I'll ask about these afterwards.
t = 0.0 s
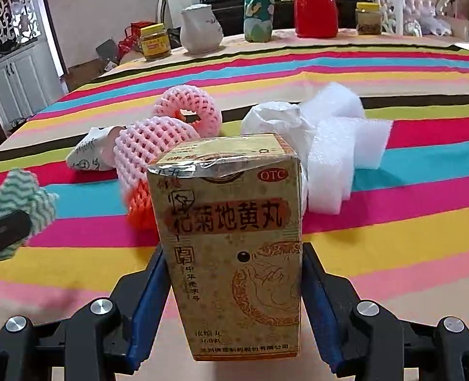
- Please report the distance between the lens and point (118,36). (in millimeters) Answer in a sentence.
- The camera is separated from point (118,36) by 3327 millimeters.
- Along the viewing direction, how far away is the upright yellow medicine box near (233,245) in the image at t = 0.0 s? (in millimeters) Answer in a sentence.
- The distance from the camera to the upright yellow medicine box near (233,245) in the image at t = 0.0 s is 103 millimeters.
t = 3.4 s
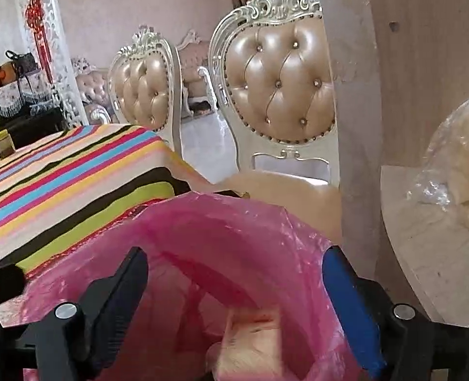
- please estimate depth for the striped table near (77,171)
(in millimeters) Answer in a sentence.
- Relative to the camera, the striped table near (77,171) sits at a depth of 555 millimeters.
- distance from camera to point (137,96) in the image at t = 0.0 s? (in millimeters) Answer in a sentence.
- Along the camera's viewing axis, point (137,96) in the image at t = 0.0 s is 574 millimeters out.
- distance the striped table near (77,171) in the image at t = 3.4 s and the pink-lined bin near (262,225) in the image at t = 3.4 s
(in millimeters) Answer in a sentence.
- The distance from the striped table near (77,171) in the image at t = 3.4 s to the pink-lined bin near (262,225) in the image at t = 3.4 s is 464 millimeters.
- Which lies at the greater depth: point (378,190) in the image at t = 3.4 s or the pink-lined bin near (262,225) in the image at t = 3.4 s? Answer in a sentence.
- Of point (378,190) in the image at t = 3.4 s and the pink-lined bin near (262,225) in the image at t = 3.4 s, the camera is farther from point (378,190) in the image at t = 3.4 s.
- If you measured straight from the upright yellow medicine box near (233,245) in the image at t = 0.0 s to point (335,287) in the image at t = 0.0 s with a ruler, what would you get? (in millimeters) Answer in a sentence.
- The direct distance between the upright yellow medicine box near (233,245) in the image at t = 0.0 s and point (335,287) in the image at t = 0.0 s works out to 38 millimeters.
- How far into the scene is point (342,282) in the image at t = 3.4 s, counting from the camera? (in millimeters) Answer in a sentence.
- The range from the camera to point (342,282) in the image at t = 3.4 s is 98 millimeters.
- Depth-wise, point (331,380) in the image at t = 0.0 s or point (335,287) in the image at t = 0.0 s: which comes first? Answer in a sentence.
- Between point (331,380) in the image at t = 0.0 s and point (335,287) in the image at t = 0.0 s, the one more in the foreground is point (335,287) in the image at t = 0.0 s.
